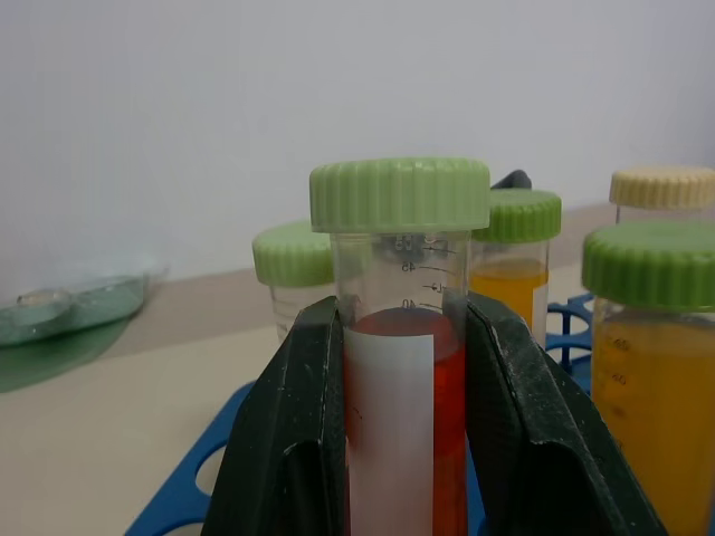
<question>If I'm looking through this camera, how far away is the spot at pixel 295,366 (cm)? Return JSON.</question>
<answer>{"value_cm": 6.9}</answer>
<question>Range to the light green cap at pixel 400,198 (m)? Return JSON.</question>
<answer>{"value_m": 0.070}</answer>
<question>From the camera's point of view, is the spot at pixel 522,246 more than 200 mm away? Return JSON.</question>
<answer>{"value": false}</answer>
